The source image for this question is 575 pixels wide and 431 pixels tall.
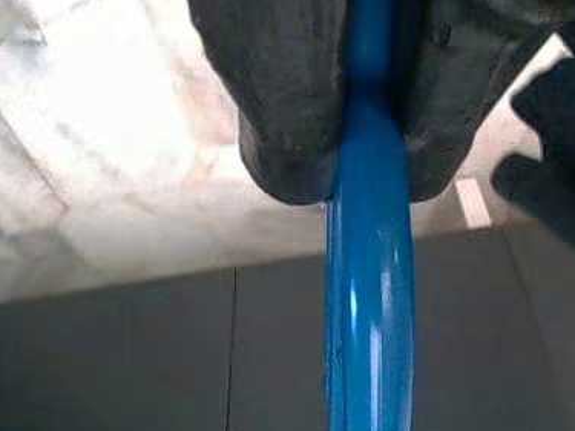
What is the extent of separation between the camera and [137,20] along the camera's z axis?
0.857 m

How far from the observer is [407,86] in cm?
7.0

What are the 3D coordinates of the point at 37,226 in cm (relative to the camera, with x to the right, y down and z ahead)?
(-43.7, 1.9, 111.1)

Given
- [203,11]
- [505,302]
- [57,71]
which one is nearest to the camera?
[203,11]

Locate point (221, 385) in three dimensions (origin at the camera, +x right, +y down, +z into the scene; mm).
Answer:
(-78, 203, 732)

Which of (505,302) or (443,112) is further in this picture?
(505,302)

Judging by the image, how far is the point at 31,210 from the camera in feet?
3.563

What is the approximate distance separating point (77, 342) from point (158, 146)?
0.330m

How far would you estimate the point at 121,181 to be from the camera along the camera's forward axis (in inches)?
41.18

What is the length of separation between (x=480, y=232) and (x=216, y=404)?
0.414 metres

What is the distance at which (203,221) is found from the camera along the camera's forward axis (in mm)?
1108

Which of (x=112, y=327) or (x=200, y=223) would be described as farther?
(x=200, y=223)

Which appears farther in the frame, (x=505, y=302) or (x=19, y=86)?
(x=19, y=86)

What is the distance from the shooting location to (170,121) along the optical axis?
966 millimetres

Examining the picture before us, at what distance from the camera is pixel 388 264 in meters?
0.066

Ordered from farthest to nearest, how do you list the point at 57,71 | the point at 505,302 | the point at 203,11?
the point at 57,71 > the point at 505,302 > the point at 203,11

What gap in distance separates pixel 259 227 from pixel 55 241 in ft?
1.209

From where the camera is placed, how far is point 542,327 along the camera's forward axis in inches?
26.61

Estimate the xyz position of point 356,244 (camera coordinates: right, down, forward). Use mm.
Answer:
(8, 3, 67)

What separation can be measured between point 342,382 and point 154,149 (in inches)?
37.97

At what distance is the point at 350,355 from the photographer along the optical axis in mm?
69

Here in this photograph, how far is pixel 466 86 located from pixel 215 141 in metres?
0.943
